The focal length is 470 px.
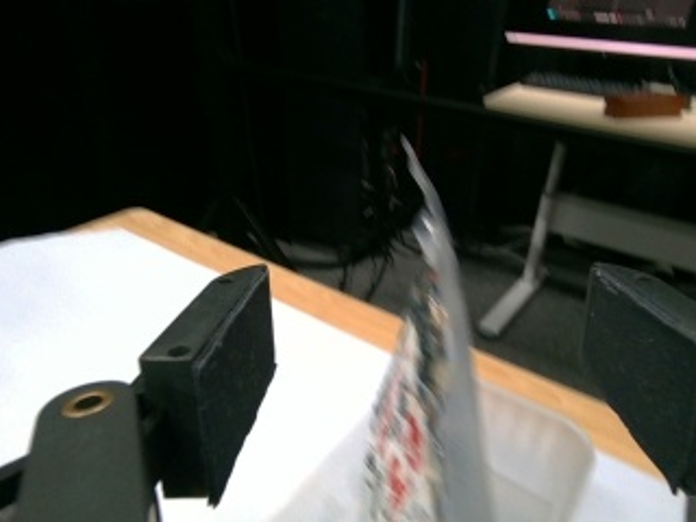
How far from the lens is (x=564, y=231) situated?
5.241 feet

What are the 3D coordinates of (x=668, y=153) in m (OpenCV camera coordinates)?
(0.614, -0.206, 0.852)

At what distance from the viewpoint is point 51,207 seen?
136.6 cm

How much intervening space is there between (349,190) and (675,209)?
1188mm

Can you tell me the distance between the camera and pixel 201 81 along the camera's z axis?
145.0 cm

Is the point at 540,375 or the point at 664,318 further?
the point at 540,375

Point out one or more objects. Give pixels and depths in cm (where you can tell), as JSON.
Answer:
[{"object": "bag", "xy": [416, 433]}, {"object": "monitor", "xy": [623, 20]}, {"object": "container", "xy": [533, 457], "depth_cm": 29.6}]

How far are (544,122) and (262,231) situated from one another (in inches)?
42.65

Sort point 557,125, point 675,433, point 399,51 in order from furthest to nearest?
1. point 399,51
2. point 557,125
3. point 675,433

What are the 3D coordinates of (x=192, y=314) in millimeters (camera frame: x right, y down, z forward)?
(-25, 9, 79)

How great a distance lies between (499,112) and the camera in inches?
40.21

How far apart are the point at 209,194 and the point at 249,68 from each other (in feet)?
1.71

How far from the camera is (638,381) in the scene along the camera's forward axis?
0.255 feet

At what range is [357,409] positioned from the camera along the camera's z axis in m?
0.40

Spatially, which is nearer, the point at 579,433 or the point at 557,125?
the point at 579,433

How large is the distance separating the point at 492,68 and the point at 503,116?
1.637 ft

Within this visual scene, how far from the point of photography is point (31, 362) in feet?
1.49

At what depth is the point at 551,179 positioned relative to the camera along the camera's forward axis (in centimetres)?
150.4
